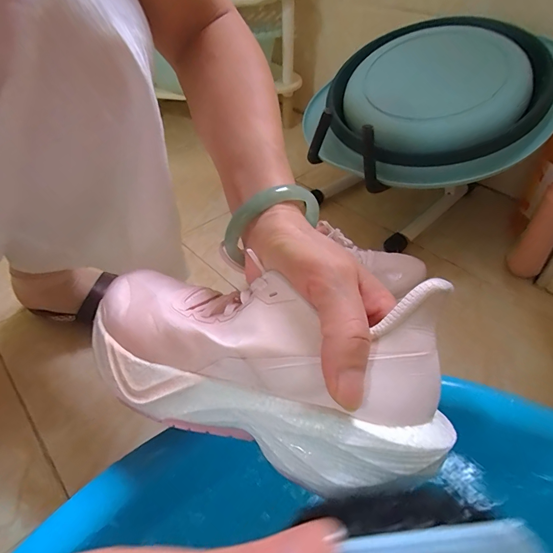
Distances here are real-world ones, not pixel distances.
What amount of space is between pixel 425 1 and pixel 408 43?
18.0cm

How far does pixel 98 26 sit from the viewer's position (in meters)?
0.211

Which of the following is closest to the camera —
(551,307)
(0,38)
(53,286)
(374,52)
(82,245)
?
(0,38)

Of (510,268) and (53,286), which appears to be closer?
(53,286)

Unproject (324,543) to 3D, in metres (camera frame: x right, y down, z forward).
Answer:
(0.016, 0.090, 0.127)

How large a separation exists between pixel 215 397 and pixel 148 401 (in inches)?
1.68

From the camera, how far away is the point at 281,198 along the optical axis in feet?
0.739

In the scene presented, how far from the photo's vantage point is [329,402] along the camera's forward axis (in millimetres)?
176

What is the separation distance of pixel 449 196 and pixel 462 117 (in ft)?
0.680

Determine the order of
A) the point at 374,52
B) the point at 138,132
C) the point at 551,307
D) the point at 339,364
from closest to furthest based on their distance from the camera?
the point at 339,364, the point at 138,132, the point at 551,307, the point at 374,52

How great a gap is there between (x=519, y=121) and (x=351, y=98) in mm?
254

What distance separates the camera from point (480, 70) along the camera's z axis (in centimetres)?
56.2

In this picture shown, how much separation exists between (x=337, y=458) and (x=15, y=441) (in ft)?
1.343

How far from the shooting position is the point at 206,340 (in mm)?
205

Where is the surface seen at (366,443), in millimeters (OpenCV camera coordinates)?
(40, 74, 166)

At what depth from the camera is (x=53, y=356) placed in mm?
506

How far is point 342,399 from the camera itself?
164 millimetres

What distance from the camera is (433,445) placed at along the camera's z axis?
0.168 metres

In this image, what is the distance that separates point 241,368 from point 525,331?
50.1cm

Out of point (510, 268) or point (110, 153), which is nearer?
point (110, 153)

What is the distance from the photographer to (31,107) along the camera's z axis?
0.222 meters

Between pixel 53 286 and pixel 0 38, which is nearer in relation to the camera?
pixel 0 38

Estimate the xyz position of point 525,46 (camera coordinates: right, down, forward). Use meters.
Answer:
(0.376, -0.346, 0.540)
